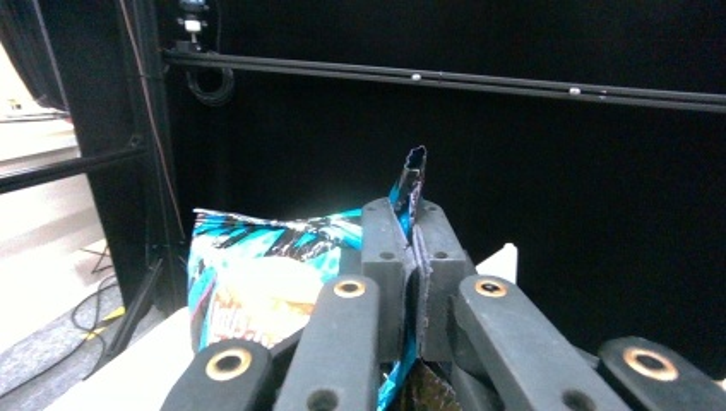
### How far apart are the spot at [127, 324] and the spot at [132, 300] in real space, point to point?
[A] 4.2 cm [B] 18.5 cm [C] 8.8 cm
C

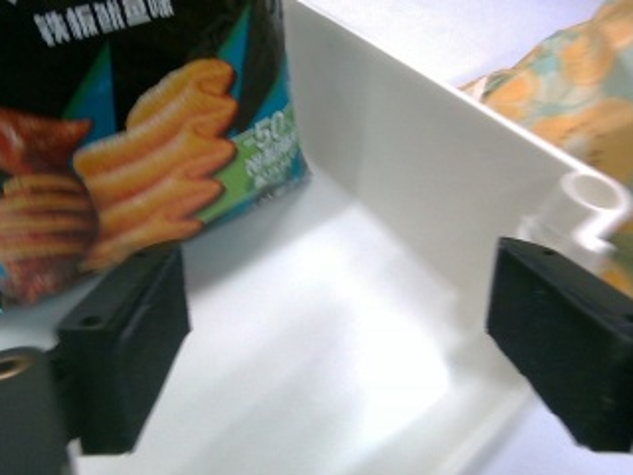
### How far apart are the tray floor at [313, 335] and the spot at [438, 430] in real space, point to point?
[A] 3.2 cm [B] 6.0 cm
B

